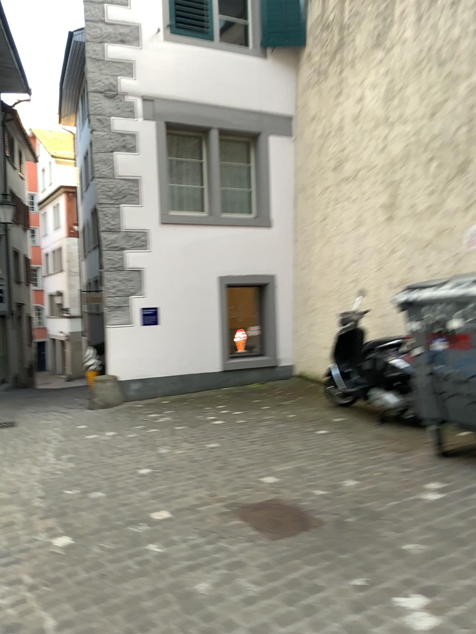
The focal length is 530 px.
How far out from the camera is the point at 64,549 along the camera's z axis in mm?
2865

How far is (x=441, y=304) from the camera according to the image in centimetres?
377

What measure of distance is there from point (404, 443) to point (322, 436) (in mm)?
792

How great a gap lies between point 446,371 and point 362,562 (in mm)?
1659

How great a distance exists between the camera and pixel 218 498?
3.42 m

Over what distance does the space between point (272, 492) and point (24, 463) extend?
8.37ft

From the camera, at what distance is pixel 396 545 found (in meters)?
2.55

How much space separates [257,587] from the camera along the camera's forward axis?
2.31 meters

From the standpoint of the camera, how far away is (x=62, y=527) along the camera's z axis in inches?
125

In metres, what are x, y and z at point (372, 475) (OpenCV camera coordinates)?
(0.92, 1.12, 3.57)

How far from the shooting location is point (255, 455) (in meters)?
4.33

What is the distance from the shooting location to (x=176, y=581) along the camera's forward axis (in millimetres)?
2418

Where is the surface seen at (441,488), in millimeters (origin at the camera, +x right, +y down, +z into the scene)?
(1248, 1087, 3211)

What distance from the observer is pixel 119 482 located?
3928mm

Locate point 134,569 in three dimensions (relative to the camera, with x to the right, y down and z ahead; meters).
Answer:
(-0.50, 1.27, 2.57)
